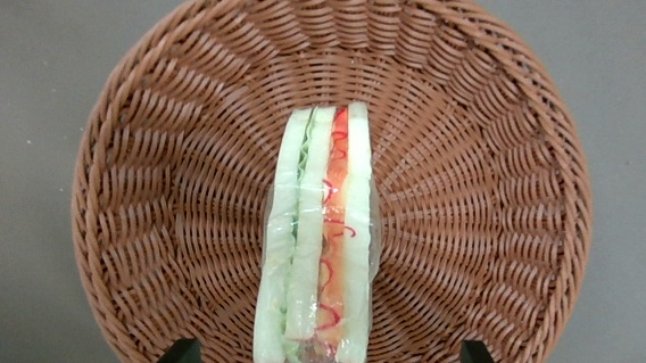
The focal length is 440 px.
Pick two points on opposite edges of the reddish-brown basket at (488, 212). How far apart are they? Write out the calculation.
True size ~ 29.2 cm
Edges: (72, 212), (590, 212)
Size in pixels = 590 - 72 = 518 px
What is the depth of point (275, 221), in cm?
21.0
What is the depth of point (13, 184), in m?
0.297
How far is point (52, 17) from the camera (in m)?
0.281
